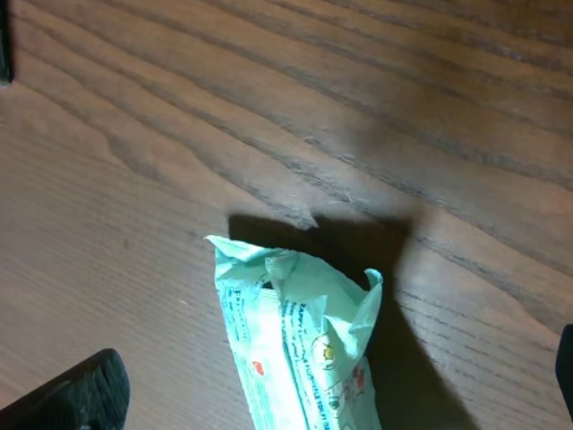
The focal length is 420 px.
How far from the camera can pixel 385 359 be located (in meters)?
0.165

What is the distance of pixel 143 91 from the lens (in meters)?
0.177

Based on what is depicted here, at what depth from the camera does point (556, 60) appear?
114 millimetres

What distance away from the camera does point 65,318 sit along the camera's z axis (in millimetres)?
240

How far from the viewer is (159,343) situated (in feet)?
0.708

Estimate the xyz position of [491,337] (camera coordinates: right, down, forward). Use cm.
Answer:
(7.4, 4.4, 14.4)

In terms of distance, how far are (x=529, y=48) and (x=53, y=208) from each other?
0.215 metres

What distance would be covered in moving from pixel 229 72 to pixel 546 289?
0.135 m

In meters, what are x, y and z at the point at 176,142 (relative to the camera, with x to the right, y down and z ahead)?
(-0.044, -0.030, 0.177)

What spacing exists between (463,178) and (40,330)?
24.3cm

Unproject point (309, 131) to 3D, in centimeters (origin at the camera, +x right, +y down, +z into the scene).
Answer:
(0.9, -3.0, 15.2)

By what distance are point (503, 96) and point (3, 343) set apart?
303 millimetres

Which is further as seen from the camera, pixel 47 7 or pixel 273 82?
pixel 47 7

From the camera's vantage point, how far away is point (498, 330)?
0.143 metres

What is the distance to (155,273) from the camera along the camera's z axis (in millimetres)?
203

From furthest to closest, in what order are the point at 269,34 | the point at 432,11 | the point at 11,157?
the point at 11,157 > the point at 269,34 > the point at 432,11

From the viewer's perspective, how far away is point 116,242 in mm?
207

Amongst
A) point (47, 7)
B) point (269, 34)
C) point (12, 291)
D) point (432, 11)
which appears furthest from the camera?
point (12, 291)

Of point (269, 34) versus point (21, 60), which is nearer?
point (269, 34)

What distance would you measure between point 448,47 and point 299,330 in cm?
10.0

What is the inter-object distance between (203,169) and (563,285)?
13.9cm

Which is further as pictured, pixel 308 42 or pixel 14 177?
pixel 14 177

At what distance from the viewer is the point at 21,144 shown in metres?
0.214
